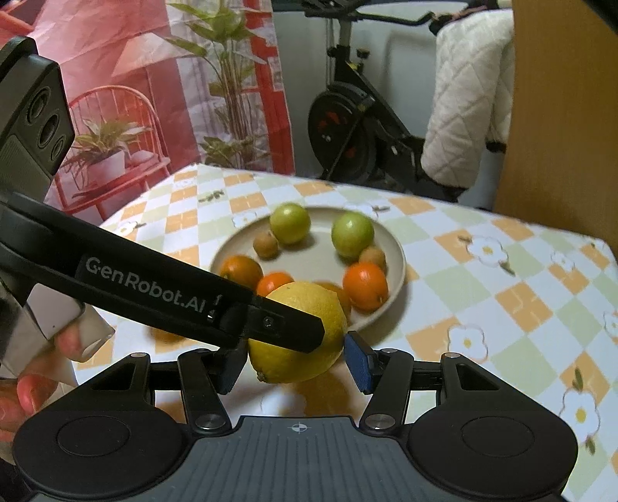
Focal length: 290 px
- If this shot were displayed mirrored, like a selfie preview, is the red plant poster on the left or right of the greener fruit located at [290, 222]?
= right
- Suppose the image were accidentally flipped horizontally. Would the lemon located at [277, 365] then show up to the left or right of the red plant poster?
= left
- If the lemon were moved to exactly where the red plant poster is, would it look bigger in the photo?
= no
